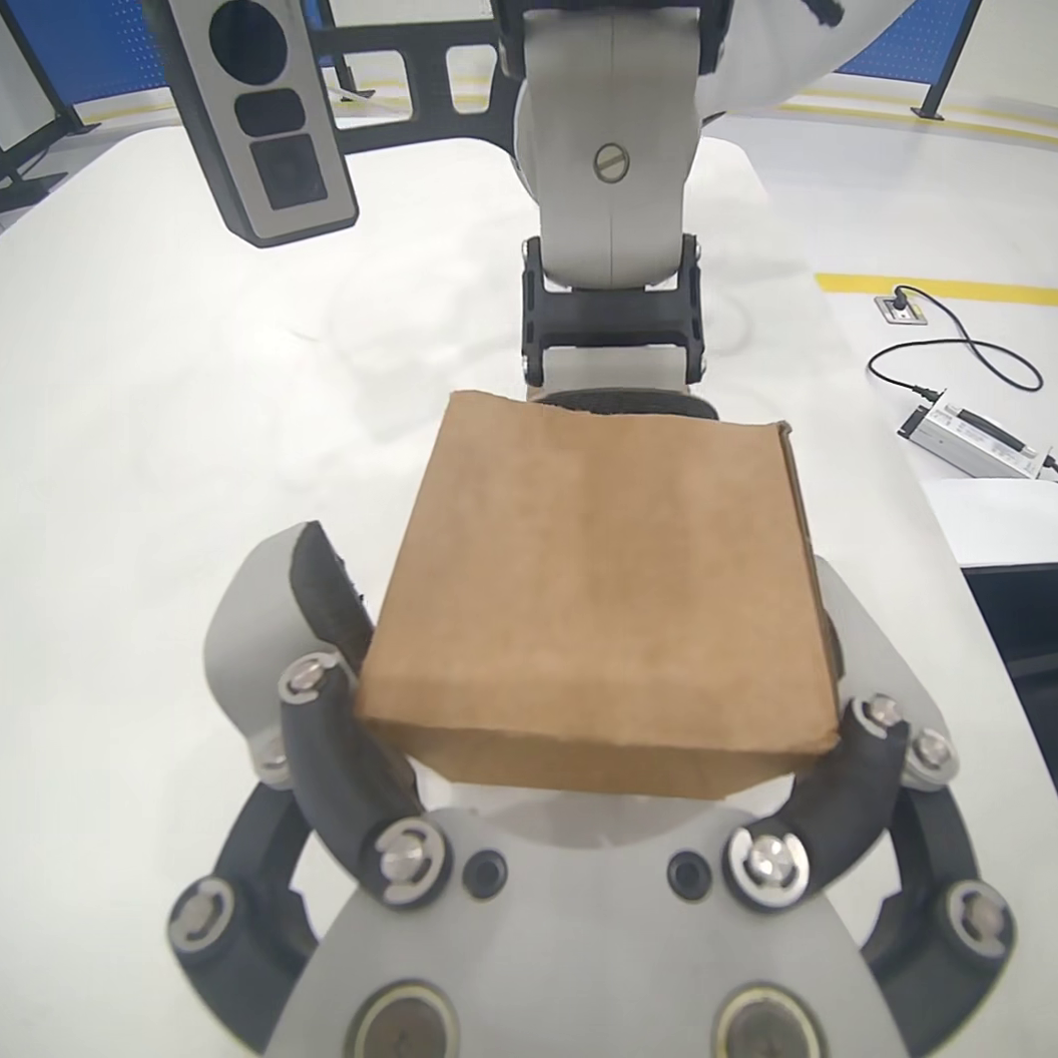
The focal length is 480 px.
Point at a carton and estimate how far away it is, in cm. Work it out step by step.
Location: (603, 581)
Edges: (391, 579), (825, 622)
Size in the image = √((825 − 391)² + (622 − 579)²) = 436 px
True size ≈ 8.3 cm
Distance from the camera = focal length × true size / size in the image = 480 × 8.3 / 436 = 9.1 cm
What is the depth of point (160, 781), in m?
0.135
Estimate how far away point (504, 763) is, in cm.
9.0
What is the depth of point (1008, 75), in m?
2.225
